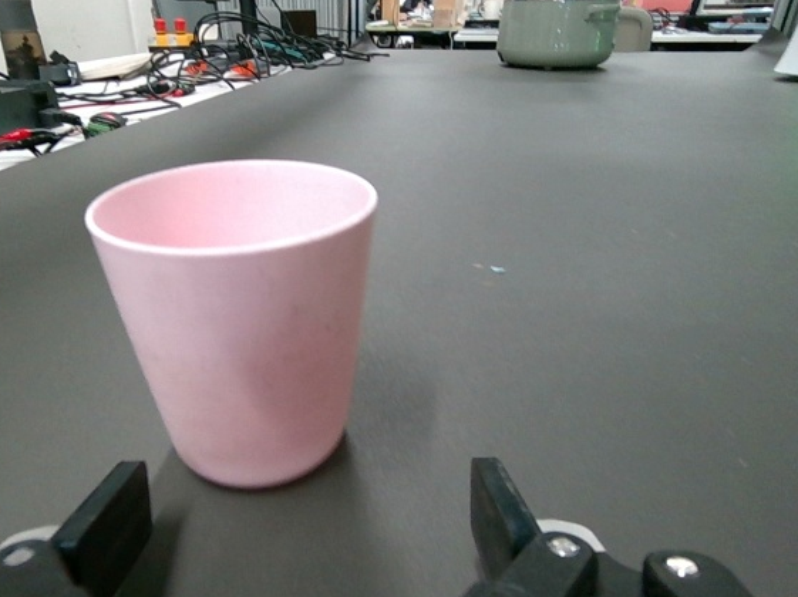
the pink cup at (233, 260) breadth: 6.1 cm
